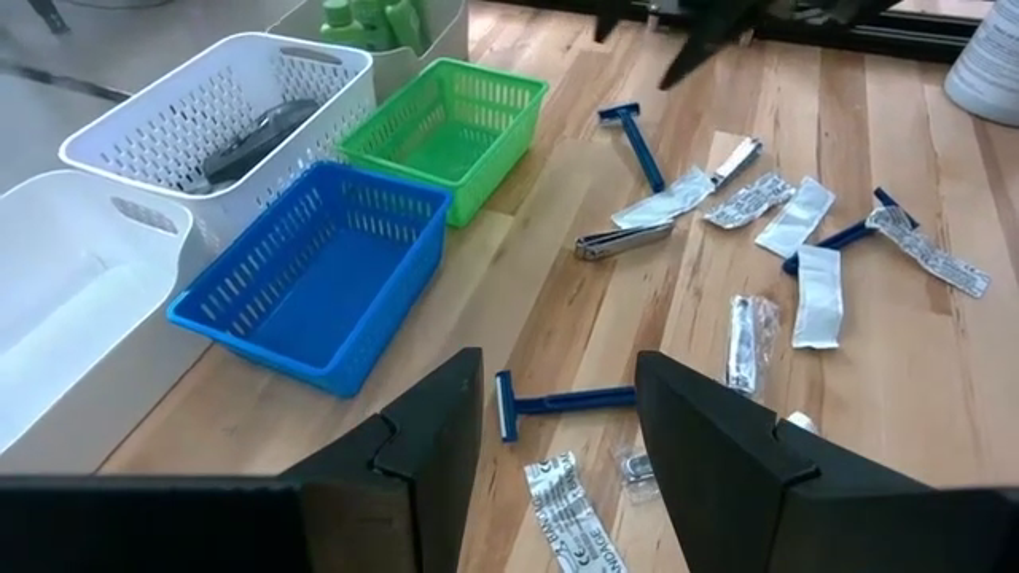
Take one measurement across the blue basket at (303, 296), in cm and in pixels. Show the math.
Actual span ≈ 11.5 cm
Opposite edges: (254, 222), (403, 317)
Apparent span = sqrt((403 - 254)^2 + (317 - 222)^2) = 177 px
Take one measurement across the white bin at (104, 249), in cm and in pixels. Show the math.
Actual span ≈ 17.3 cm
Opposite edges: (105, 180), (105, 457)
Apparent span = 457 - 180 = 277 px
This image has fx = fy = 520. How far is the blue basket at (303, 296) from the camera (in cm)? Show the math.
Distance = focal length * actual span / apparent span = 520 * 11.5 / 177 = 33.8 cm
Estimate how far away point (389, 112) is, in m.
0.421
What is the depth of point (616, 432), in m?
0.296
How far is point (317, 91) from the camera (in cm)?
45.6
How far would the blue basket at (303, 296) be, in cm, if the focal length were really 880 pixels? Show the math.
Distance = focal length * actual span / apparent span = 880 * 11.5 / 177 = 57.2 cm
